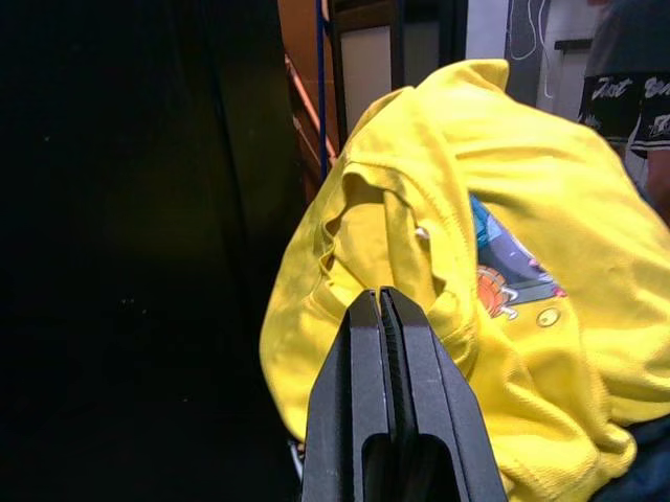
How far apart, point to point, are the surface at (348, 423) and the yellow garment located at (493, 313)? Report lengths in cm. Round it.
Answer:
17 centimeters
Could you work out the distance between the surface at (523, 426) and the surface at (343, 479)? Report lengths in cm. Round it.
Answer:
16 centimeters
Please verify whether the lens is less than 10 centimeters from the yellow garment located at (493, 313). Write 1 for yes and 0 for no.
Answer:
0
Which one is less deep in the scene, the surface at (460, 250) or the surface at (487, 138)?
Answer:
The surface at (460, 250)
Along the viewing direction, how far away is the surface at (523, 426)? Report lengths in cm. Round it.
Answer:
19 centimeters
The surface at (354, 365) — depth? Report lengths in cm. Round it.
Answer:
8 centimeters
